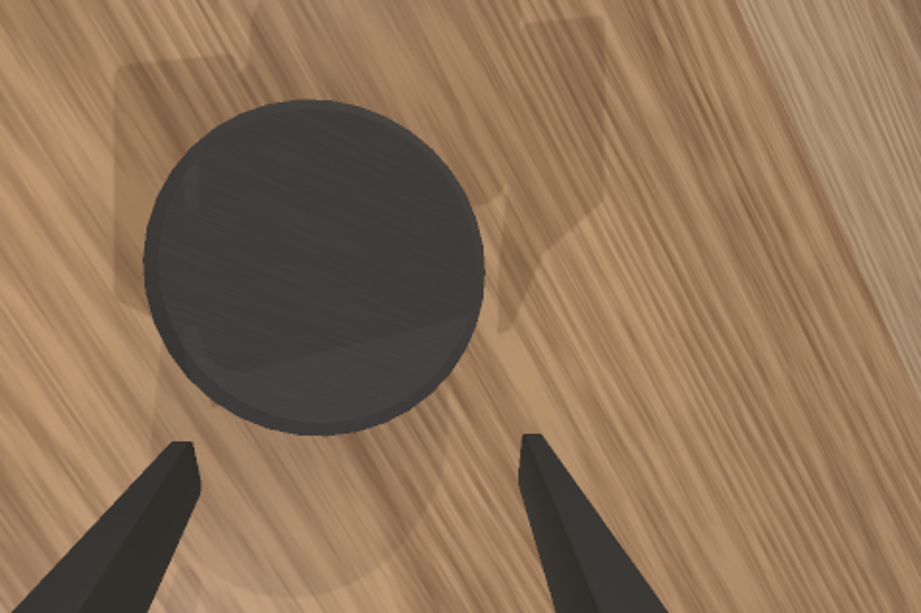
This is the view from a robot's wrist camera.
left-right and up-down from the gripper's centerline to the can at (315,266)	left 1.0 centimetres, then up 4.6 centimetres
the point at (465,293) up/down offset (gripper frame)	up 3.7 centimetres
lens-to-can at (315,266) distance	12.6 centimetres
the point at (303,203) lateral position vs fingertips	left 1.2 centimetres
TCP to the point at (465,293) along tool axis	2.0 centimetres
measured fingertip distance to the point at (904,407)	24.5 centimetres
